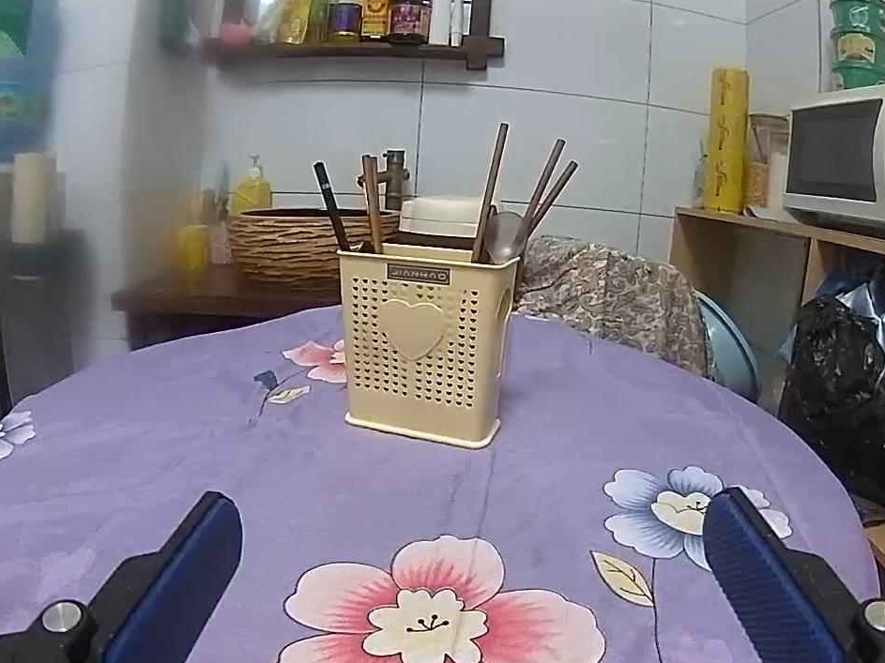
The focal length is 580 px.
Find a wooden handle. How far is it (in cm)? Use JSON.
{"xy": [489, 208], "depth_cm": 48.4}
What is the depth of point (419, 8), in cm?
121.2
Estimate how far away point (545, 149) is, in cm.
142.6
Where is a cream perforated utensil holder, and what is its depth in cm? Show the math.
Location: (426, 319)
Edge pixels: (345, 334), (503, 353)
Apparent span = √((503 − 345)² + (353 − 334)²) = 159 px
Real span ≈ 13.4 cm
Depth = focal length × real span ÷ apparent span = 580 × 13.4 ÷ 159 = 48.9 cm
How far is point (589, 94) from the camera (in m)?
1.393
